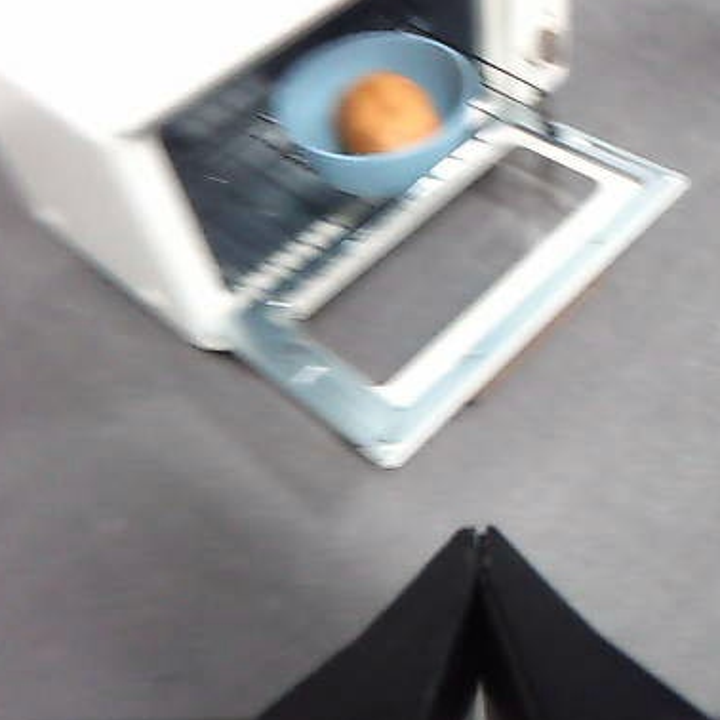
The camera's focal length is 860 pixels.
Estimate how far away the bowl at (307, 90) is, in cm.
58.0
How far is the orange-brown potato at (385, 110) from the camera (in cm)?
57.3
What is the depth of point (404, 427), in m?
0.49
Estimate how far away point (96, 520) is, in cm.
51.8
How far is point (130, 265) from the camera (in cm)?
54.0
